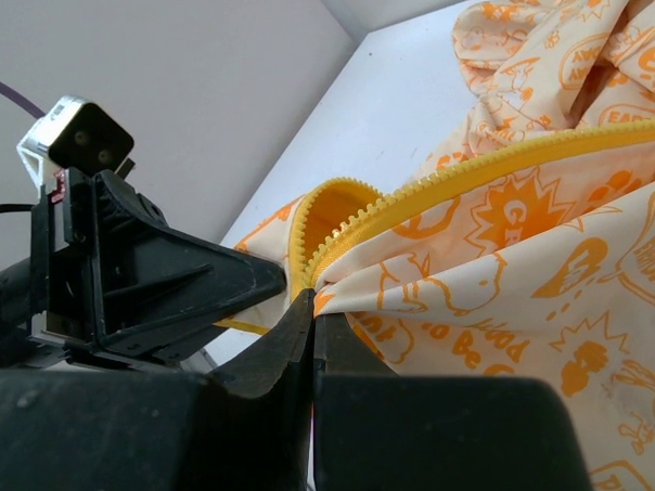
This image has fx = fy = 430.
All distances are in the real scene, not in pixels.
Point (429,205) and point (153,272): distance?
=> 5.3 in
What is the distance between the camera and point (429,205)?
=> 5.5 in
Tell me the distance between point (145,233) and point (159,117).
=> 24.6 in
Is the distance from the camera to point (153,272) greater than the distance to point (492,244)? Yes or no?
=> yes
